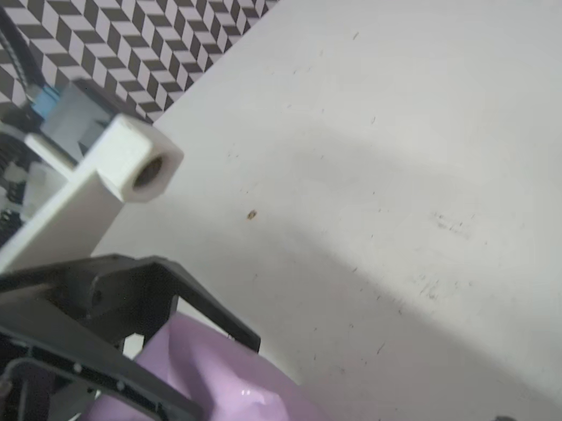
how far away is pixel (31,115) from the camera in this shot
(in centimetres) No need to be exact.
17 centimetres
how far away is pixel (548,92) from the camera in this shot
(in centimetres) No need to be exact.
30 centimetres
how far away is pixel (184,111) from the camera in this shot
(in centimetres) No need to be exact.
64 centimetres
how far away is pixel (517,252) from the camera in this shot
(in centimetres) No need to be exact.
24 centimetres
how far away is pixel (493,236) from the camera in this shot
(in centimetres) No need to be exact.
25 centimetres
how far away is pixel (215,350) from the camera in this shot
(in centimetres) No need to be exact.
16 centimetres
